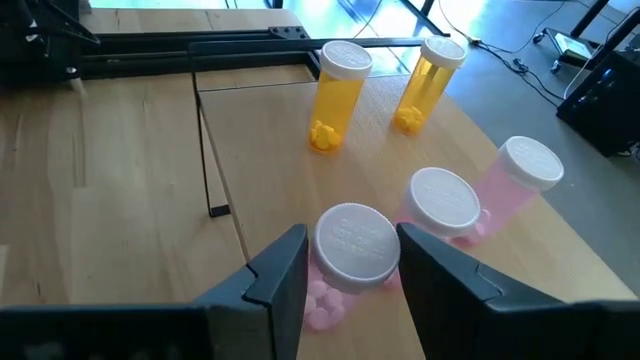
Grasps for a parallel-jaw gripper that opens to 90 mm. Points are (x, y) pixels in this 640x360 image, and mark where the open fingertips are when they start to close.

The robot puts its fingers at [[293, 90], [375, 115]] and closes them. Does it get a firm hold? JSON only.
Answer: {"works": true}

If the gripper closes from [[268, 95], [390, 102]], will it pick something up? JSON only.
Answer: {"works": true}

